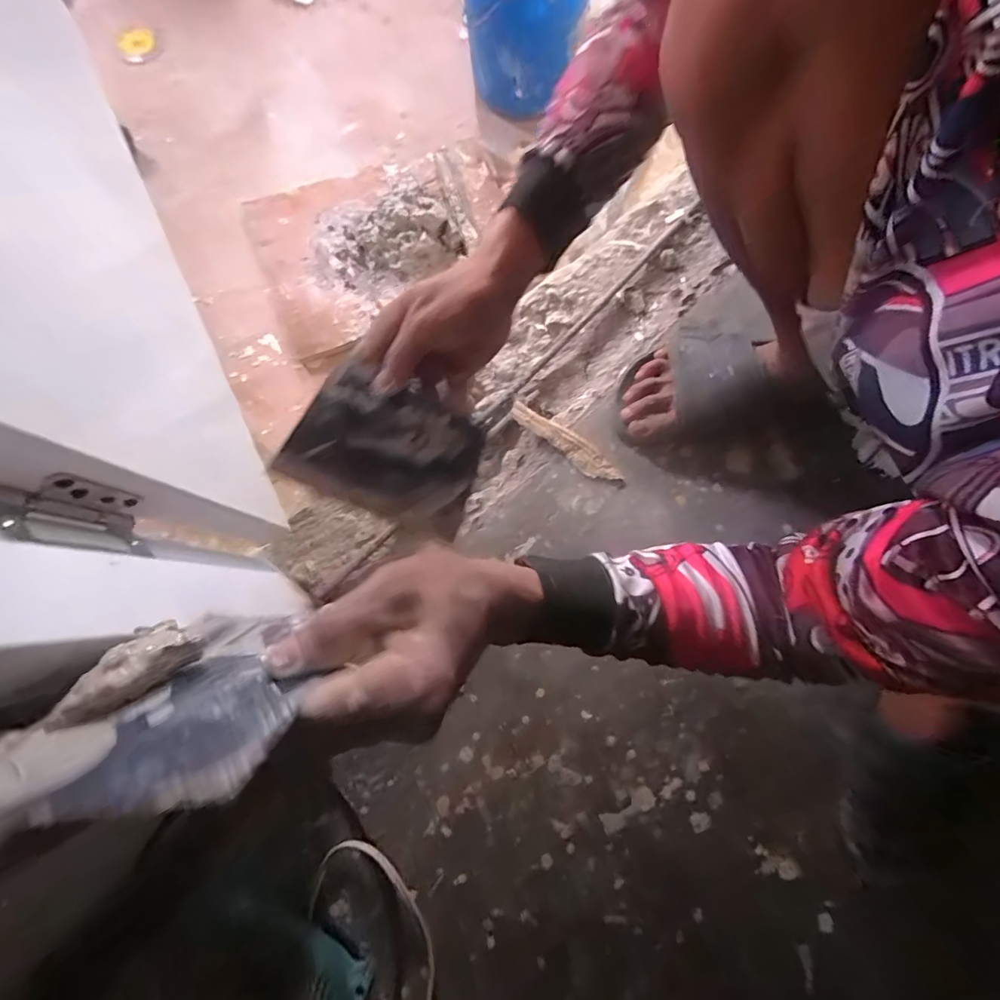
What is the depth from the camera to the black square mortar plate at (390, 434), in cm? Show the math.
Edge pixels: (303, 413), (475, 479)
Real size across the view ~ 13.9 cm
Size in pixels = sqrt((475 - 303)**2 + (479 - 413)**2) = 184 px
Focal length ~ 470 px
Distance = focal length * real size / size in pixels = 470 * 13.9 / 184 = 35.5 cm
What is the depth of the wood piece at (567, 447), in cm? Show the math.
Edge pixels: (515, 401), (623, 483)
Real size across the view ~ 15.6 cm
Size in pixels = sqrt((623 - 515)**2 + (483 - 401)**2) = 136 px
Distance = focal length * real size / size in pixels = 470 * 15.6 / 136 = 53.9 cm
